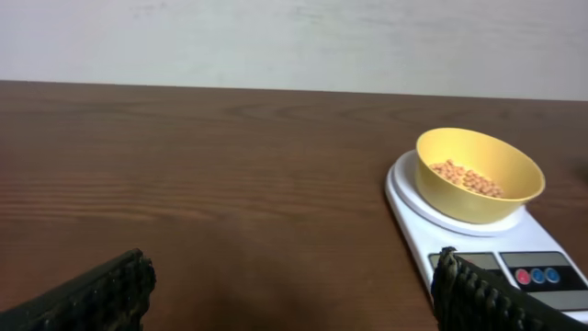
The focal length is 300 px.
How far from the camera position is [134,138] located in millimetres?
427

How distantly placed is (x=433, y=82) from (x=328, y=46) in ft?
0.801

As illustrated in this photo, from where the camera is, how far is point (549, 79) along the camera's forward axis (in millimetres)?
656

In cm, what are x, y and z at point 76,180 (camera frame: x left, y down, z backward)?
(25.8, 1.7, -34.7)

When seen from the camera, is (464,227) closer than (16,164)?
Yes

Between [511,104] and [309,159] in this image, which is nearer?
[309,159]

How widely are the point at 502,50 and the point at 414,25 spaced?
0.205m

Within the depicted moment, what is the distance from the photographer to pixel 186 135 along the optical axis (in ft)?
1.451

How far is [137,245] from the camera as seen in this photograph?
28.3 centimetres

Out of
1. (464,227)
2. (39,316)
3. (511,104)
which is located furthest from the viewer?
(511,104)

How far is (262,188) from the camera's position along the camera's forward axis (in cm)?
36.2

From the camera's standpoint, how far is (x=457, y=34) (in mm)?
577

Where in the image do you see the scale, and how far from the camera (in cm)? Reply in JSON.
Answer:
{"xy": [432, 221], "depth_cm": 29.8}

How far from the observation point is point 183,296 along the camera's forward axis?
24.6 centimetres

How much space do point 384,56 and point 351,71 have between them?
7.0cm

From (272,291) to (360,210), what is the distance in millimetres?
143

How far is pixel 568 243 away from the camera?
330 millimetres

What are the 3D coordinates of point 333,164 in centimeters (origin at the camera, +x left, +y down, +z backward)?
(-5.2, -0.3, -41.5)

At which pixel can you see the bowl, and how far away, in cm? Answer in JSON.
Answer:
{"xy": [478, 175], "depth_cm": 34.2}
